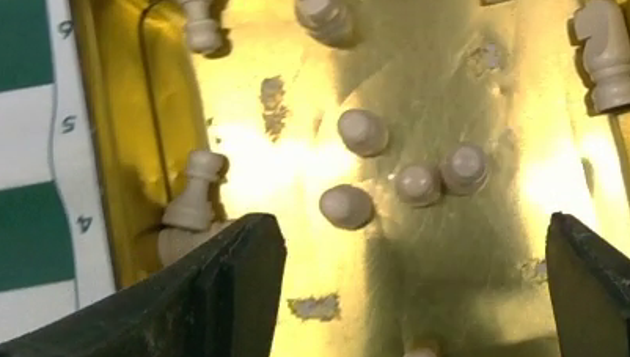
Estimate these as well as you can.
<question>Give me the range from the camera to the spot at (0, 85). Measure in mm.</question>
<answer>Maybe 273 millimetres.</answer>
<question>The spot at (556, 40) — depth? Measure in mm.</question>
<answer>I'd estimate 229 millimetres.</answer>
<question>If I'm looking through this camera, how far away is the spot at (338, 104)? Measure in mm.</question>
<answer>Somewhere near 245 millimetres.</answer>
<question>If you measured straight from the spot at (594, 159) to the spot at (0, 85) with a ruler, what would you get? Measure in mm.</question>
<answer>Roughly 218 millimetres.</answer>
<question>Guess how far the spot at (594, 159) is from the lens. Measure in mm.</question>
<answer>The depth is 225 millimetres.</answer>
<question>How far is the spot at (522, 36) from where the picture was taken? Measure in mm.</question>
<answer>Somewhere near 232 millimetres.</answer>
